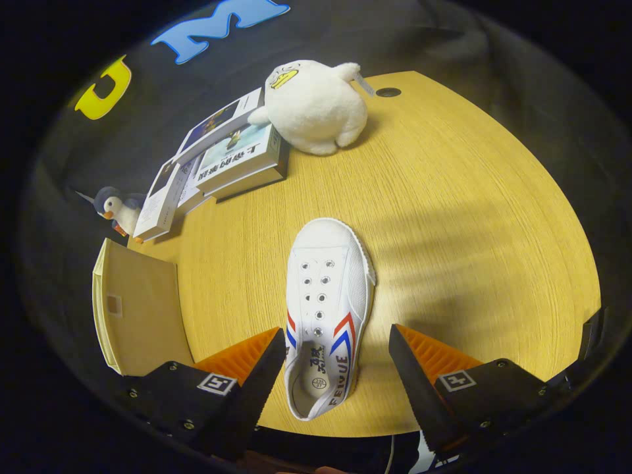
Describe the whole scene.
A fisheye view looks down on a light wooden table with a white, unlaced sneaker in the middle and two black and orange gripper jaws on either side of it. Several books and a round white plush toy sit toward the back, with a penguin-like plush at the left edge and a tan box-like object below it. Behind the table is a dark background with yellow and blue letter shapes.
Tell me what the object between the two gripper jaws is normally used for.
It is a shoe, worn to cover and protect a foot when walking.
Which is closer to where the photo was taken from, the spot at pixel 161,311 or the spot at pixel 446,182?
the spot at pixel 446,182
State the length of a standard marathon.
A standard marathon is about 42.2 kilometres long.
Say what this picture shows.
A gripper with orange-lined jaws is positioned around a white canvas shoe on a wooden table, with books and plush toys further back.
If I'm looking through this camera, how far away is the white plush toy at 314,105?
24 centimeters
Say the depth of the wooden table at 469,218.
22 centimeters
